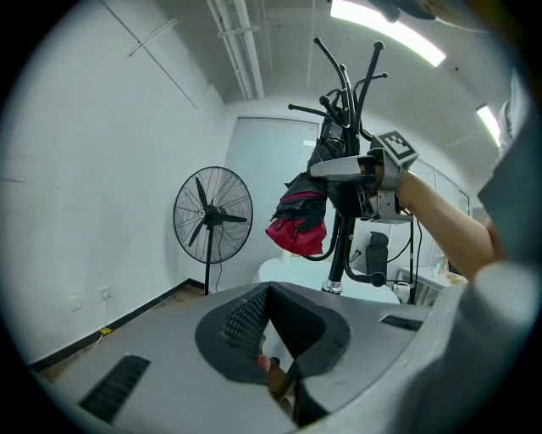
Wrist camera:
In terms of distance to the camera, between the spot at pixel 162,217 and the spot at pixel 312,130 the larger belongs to the spot at pixel 312,130.
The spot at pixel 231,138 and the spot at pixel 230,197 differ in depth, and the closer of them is the spot at pixel 230,197.
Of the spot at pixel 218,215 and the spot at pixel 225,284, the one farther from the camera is the spot at pixel 225,284.
